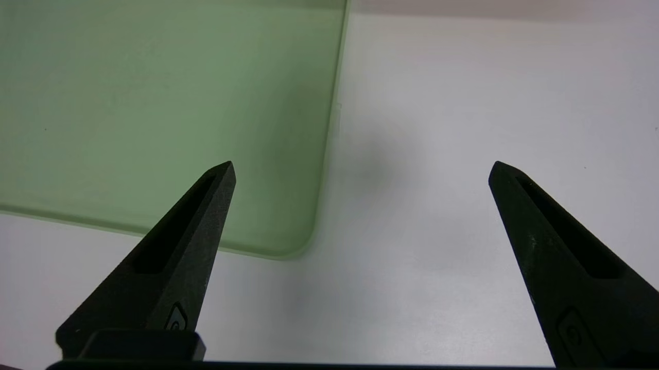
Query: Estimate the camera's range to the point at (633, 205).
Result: 0.253 m.
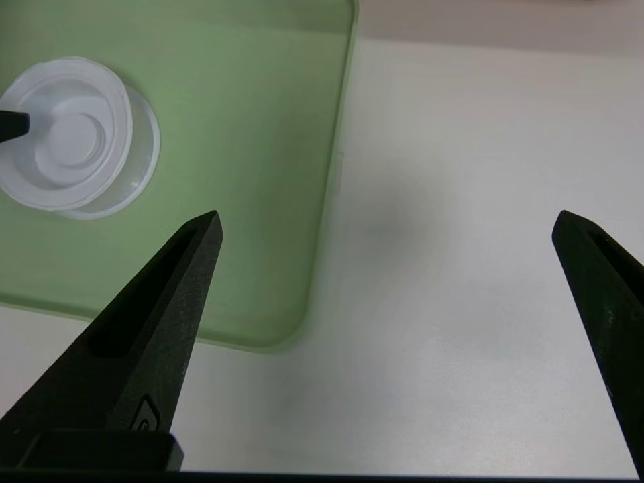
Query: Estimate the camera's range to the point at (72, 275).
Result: 0.319 m.
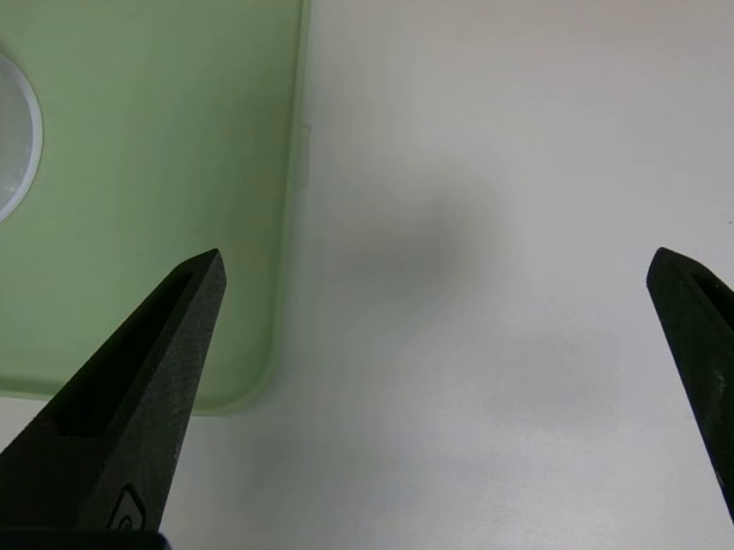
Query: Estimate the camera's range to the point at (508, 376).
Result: 0.253 m.
